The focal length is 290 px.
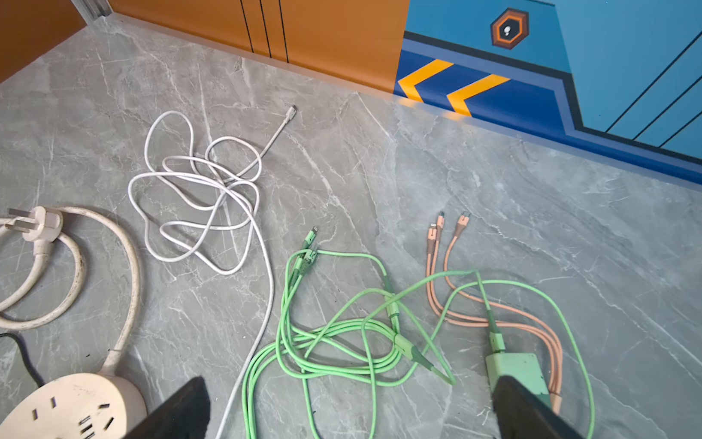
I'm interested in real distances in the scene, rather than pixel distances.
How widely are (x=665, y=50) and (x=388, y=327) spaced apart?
1.437 ft

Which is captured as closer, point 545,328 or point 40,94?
point 545,328

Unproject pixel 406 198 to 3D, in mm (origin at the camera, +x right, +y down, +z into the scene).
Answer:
(71, -25, 375)

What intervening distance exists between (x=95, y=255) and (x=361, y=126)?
0.361 metres

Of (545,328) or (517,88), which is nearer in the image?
(545,328)

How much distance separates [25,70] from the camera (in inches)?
18.41

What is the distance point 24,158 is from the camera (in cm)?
38.1

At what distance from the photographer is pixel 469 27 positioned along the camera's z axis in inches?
15.48

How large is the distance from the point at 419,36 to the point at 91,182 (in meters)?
0.479

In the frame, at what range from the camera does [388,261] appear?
331mm

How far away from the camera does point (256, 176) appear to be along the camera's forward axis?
0.370 metres

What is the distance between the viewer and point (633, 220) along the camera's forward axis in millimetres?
373

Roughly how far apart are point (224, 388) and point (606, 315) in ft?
1.300

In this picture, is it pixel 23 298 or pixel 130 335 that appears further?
pixel 23 298

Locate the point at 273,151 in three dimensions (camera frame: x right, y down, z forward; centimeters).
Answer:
(-10.8, -8.8, 40.4)

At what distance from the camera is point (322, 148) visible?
410 millimetres

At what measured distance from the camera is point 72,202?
1.152 ft

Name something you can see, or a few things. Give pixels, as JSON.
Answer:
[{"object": "mint charger", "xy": [515, 373]}]
